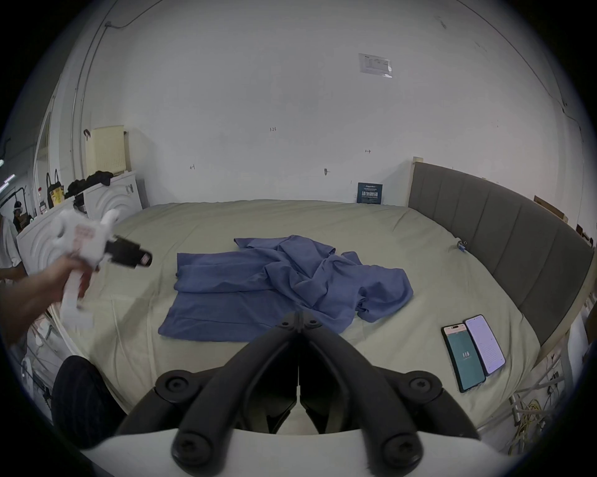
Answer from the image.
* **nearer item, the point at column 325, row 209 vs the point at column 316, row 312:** The point at column 316, row 312
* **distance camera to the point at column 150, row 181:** 116.4 centimeters
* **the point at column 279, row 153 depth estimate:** 104.8 centimeters
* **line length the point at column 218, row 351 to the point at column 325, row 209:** 80.6 centimeters
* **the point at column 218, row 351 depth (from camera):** 25.8 centimeters
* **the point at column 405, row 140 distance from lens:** 92.3 centimeters
